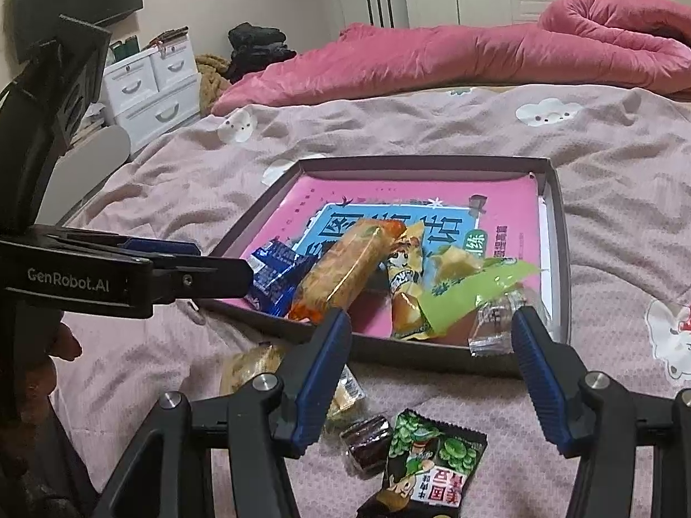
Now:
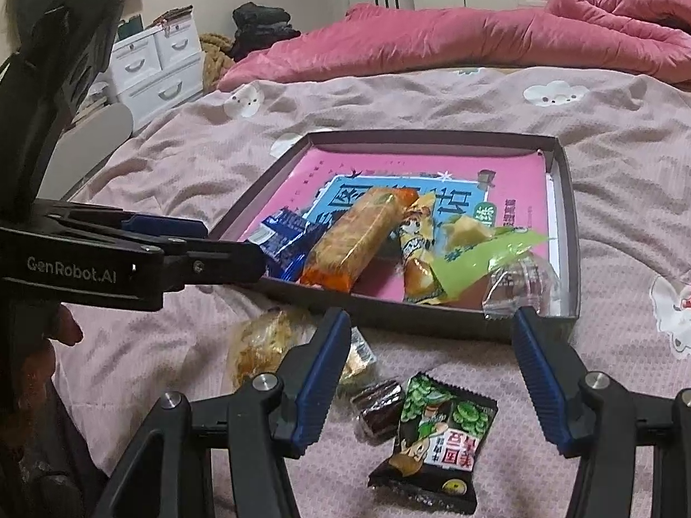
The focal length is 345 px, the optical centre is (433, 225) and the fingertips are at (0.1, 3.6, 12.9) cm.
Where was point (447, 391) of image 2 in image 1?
[435, 428]
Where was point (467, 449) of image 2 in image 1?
[453, 486]
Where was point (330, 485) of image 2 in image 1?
[321, 517]
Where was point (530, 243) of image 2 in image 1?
[519, 276]
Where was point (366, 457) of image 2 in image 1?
[355, 491]
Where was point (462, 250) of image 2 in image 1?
[450, 284]
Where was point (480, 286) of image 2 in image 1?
[467, 322]
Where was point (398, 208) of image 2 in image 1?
[385, 240]
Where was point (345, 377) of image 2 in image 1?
[334, 413]
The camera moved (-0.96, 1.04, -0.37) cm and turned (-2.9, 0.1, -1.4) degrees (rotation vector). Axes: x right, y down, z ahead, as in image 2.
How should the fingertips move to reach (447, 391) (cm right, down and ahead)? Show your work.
Match in image 1: (435, 428)
Lens distortion: too large to triangulate
Depth ≈ 16.7 cm
Right of the camera ≈ 0.7 cm
Down from the camera ≈ 8.8 cm
From the fingertips = (right, down, depth) - fingertips = (0.7, 8.8, 16.7) - (0.1, 3.6, 12.9) = (0.6, 5.2, 3.8) cm
Between the fingers? no
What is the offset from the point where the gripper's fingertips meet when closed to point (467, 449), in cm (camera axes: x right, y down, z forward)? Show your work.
Match in image 1: (453, 486)
Lens distortion: too large to triangulate
Depth ≈ 13.5 cm
Right of the camera ≈ 1.6 cm
Down from the camera ≈ 10.4 cm
From the fingertips = (right, down, depth) - fingertips = (1.6, 10.4, 13.5) - (0.1, 3.6, 12.9) = (1.5, 6.8, 0.6) cm
Between the fingers? no
